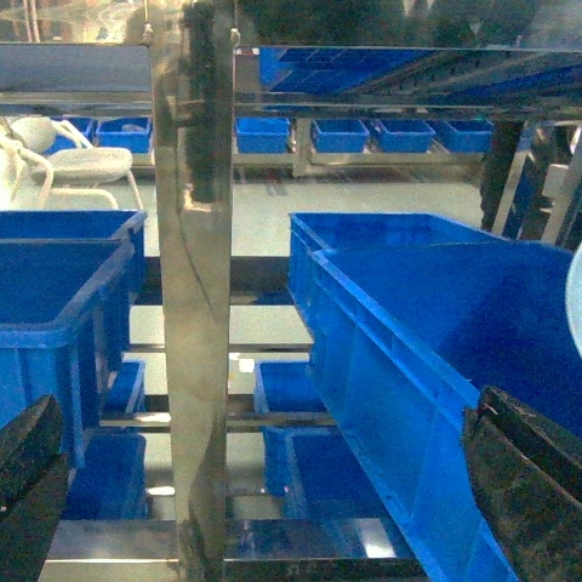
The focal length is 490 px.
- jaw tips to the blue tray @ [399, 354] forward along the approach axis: 24 cm.
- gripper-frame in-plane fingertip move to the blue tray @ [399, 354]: 13 cm to the right / 17 cm down.
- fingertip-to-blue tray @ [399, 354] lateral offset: 13 cm to the right.
